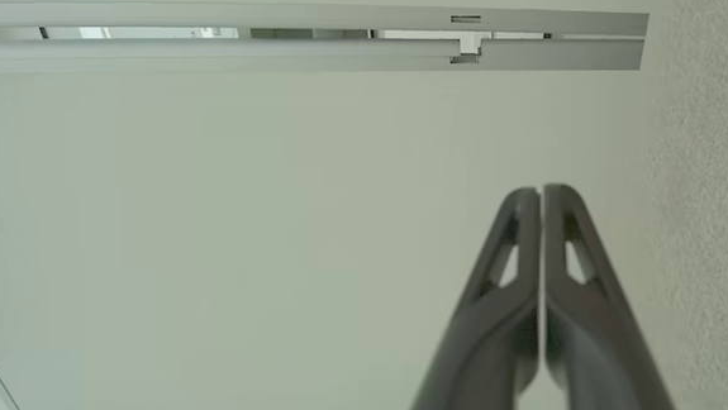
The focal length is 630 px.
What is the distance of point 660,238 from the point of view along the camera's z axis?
13.14 inches

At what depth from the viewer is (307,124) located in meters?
0.845

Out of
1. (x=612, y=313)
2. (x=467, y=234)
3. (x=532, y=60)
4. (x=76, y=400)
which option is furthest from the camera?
(x=76, y=400)

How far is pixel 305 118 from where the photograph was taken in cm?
83.8

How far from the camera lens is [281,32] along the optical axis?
2.560ft

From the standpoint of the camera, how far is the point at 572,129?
796mm

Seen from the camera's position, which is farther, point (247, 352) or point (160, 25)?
point (247, 352)

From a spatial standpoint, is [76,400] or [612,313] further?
[76,400]

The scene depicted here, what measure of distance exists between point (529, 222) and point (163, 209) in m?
0.911

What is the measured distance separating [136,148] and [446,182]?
0.405m

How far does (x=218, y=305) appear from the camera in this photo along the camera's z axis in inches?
41.70

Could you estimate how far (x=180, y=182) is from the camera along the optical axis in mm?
925

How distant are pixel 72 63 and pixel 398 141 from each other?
398 mm

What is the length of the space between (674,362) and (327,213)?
0.652 m

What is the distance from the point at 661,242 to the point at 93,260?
88.9 centimetres

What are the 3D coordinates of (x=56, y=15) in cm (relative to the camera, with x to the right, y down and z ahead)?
(-34.8, -22.0, 79.9)

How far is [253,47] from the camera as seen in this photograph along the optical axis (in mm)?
790

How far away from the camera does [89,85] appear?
851 millimetres

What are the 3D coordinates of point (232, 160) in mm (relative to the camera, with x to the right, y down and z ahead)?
(-169, -61, 892)

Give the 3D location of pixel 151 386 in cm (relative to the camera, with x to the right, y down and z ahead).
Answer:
(-34.7, 30.3, 119.0)

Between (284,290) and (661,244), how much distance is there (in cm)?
75.8

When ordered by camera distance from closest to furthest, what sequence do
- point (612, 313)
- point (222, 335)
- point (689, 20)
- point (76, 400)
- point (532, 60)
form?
point (612, 313)
point (689, 20)
point (532, 60)
point (222, 335)
point (76, 400)

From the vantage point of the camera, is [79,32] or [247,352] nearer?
[79,32]
